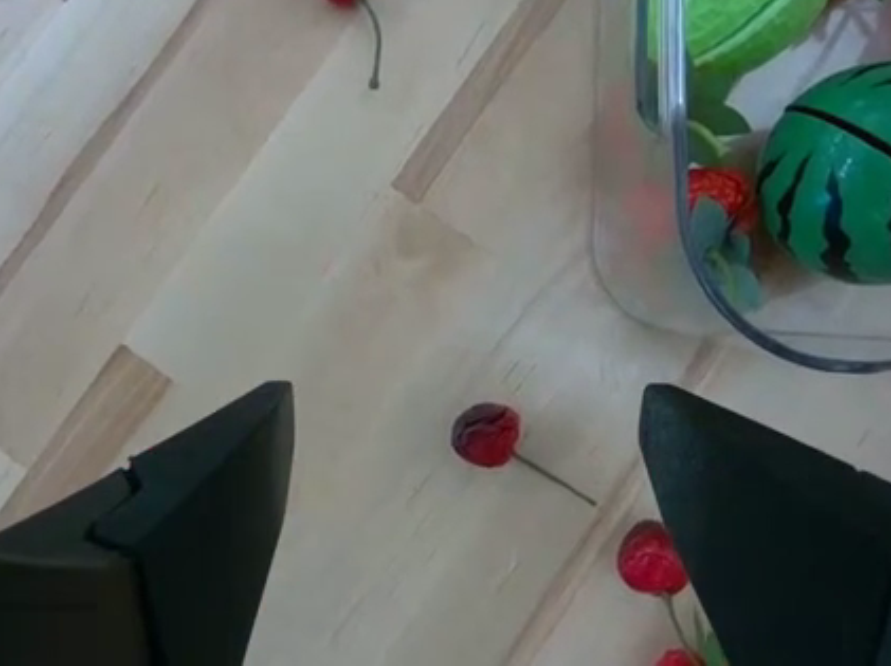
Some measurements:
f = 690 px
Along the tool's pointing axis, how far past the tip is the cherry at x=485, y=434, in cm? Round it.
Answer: Estimated 9 cm.
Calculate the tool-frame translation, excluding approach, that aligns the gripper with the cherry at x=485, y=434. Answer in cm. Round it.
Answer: Move the gripper 1 cm right and 6 cm down.
